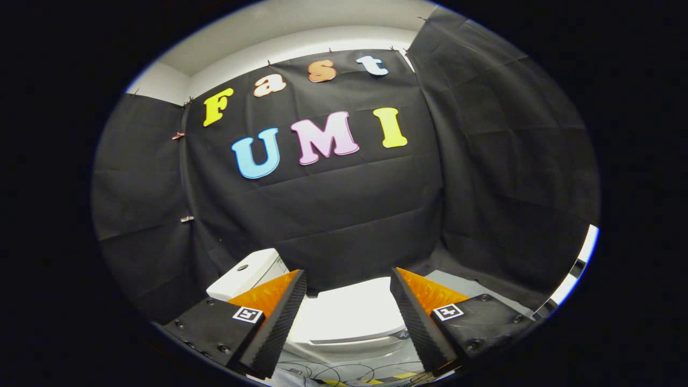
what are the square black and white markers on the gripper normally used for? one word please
tracking
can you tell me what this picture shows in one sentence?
a fisheye view of a two-fingered gripper facing white objects, with colourful letters on a black cloth backdrop behind them.
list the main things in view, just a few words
gripper fingers, colourful letters, black cloth, white objects
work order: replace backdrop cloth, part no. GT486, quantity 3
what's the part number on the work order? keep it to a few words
GT486
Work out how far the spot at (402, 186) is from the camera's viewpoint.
about 92.1 cm
